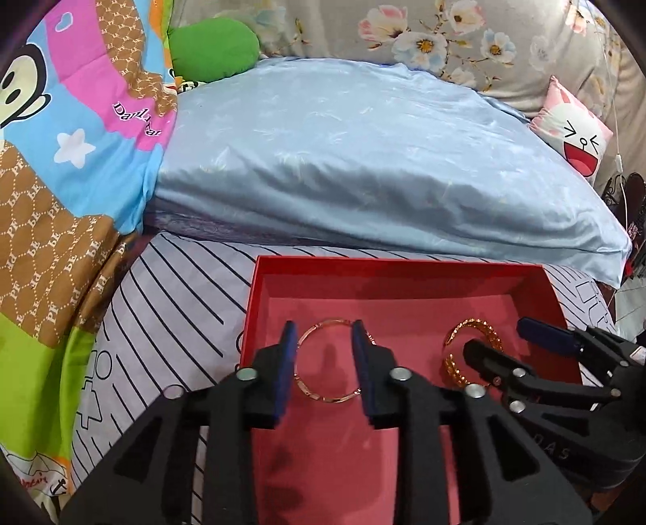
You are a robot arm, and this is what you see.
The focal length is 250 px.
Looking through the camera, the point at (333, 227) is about 29.0 cm away.
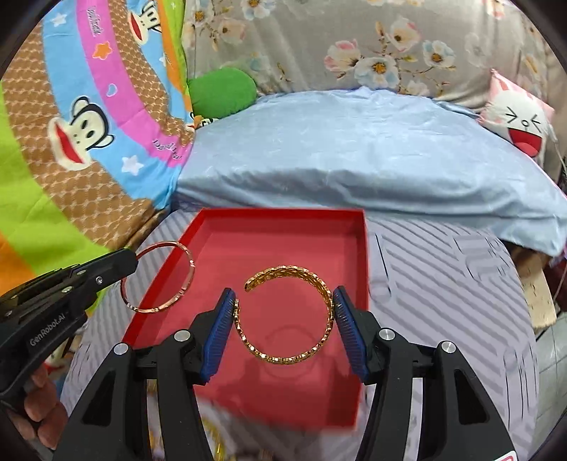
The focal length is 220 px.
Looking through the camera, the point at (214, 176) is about 43.7 cm away.
